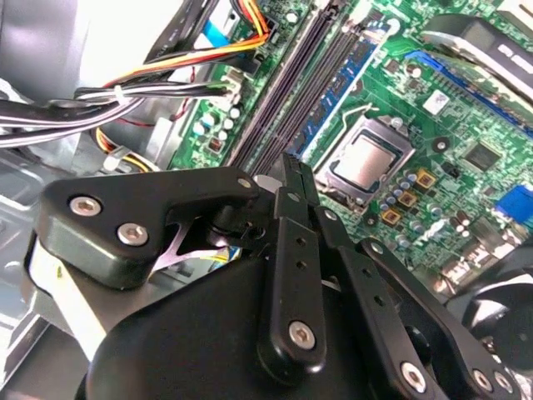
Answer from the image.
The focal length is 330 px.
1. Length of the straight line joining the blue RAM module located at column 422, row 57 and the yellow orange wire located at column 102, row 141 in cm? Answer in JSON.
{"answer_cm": 20.1}
